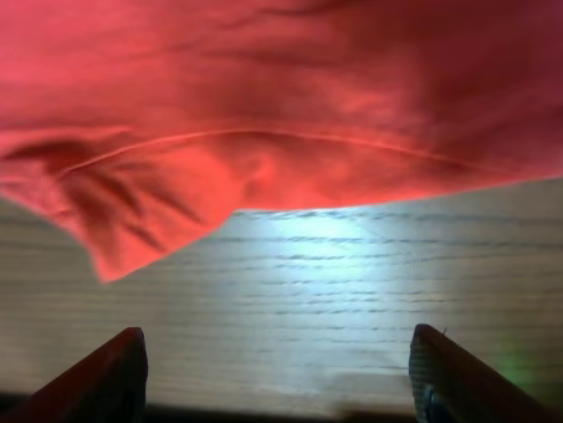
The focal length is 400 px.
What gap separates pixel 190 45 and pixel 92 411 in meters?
0.102

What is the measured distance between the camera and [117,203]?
0.483 ft

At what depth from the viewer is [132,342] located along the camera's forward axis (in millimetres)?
86

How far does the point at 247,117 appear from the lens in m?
0.127

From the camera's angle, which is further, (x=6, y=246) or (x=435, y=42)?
(x=6, y=246)

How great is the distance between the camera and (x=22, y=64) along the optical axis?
13.3 cm

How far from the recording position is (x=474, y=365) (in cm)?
7.2

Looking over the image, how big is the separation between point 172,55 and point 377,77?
0.208 ft

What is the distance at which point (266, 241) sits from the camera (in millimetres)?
162

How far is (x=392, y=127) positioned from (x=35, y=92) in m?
0.120

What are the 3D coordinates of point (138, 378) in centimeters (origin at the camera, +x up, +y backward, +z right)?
(-3.8, -9.0, -3.2)

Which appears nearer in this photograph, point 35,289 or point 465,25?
point 465,25

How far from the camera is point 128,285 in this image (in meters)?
0.186

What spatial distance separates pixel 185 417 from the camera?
0.743 ft

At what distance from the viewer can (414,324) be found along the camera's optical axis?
6.64 inches

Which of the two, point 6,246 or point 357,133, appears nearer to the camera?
point 357,133

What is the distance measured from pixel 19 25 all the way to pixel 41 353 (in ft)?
0.574

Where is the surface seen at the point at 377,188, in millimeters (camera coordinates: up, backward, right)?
(7, -132, 31)

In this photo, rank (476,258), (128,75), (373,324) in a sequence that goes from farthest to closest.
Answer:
(373,324) > (476,258) > (128,75)

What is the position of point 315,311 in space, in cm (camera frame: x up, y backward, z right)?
(-4.3, -17.4, 1.4)

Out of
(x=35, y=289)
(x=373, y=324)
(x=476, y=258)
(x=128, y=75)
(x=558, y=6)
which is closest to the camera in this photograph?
(x=558, y=6)

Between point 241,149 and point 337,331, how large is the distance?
94 mm

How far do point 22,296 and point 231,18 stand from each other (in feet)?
0.577
